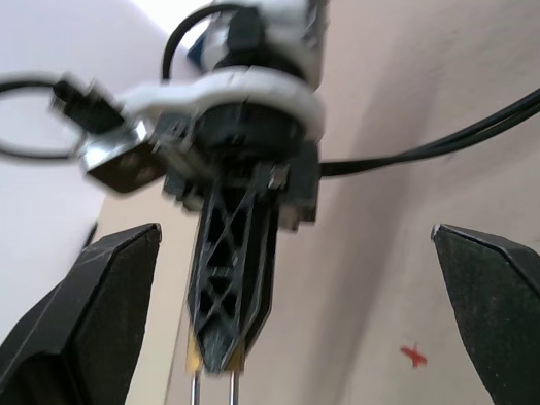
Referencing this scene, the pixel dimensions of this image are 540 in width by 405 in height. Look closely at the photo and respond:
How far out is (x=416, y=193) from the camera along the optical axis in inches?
9.84

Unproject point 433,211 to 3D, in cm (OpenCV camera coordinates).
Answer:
(9.3, 0.5, 23.3)

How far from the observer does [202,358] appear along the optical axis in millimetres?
143

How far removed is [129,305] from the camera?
79 millimetres

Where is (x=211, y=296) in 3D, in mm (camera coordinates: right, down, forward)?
(-21, 34, 148)

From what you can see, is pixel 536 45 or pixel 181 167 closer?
pixel 181 167

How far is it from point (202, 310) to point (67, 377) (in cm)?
9.0

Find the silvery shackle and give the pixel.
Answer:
(213,403)

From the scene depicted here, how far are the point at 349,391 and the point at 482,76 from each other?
209 millimetres

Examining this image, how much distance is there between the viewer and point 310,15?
0.649 ft

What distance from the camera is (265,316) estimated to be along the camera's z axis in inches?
6.04

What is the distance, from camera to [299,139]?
0.17 meters

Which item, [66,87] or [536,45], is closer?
[66,87]

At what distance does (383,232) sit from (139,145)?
0.509ft

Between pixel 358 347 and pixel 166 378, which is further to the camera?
pixel 166 378

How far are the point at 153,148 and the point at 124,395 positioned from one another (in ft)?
0.39

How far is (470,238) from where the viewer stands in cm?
8.9

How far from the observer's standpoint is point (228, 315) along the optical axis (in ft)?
0.48
